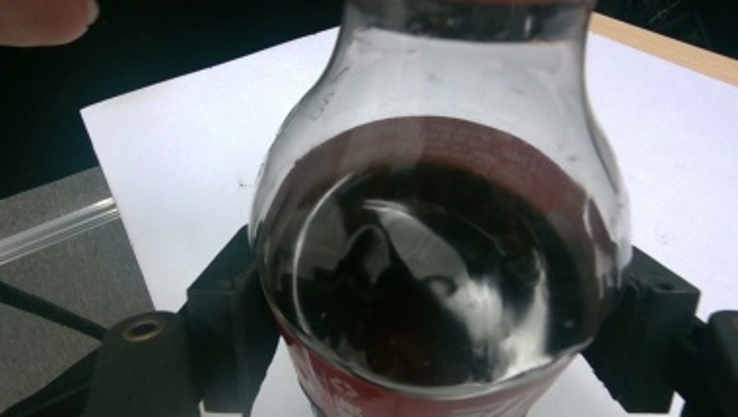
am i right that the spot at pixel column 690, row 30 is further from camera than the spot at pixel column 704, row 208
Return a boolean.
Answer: true
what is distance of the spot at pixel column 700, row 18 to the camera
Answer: It's about 57.9 inches away.
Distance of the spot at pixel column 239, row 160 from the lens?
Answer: The camera is 13.0 inches from the spot at pixel column 239, row 160.
